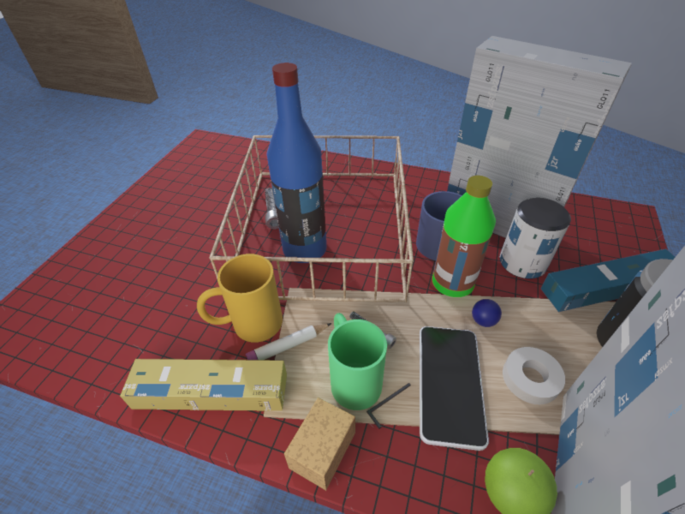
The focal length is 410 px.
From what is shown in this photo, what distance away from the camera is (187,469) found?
112.3cm

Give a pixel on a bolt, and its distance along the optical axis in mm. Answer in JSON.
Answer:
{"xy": [271, 210], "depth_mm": 744}

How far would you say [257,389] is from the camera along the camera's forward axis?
0.493m

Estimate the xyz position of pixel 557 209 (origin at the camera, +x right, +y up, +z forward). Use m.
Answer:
(0.315, 0.069, 0.607)

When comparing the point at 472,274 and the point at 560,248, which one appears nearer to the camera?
the point at 472,274

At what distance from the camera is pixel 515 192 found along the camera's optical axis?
0.660m

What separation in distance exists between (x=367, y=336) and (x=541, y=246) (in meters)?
0.300

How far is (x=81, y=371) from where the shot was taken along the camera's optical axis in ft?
1.828

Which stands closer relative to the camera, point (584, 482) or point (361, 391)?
point (584, 482)

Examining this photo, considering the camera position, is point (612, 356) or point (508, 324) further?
point (508, 324)

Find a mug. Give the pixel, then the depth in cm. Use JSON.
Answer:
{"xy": [357, 353], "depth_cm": 53.5}

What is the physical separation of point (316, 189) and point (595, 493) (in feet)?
1.505

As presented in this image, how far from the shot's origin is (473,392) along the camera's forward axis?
0.516 m

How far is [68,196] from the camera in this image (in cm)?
197.5

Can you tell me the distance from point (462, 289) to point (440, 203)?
0.160m

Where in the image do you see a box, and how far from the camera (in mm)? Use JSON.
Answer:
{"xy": [321, 443], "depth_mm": 438}

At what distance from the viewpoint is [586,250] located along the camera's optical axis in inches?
27.60

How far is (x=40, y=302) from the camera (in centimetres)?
64.0

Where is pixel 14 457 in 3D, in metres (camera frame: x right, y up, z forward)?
(-0.911, -0.554, 1.151)

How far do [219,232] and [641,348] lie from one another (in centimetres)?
51.4
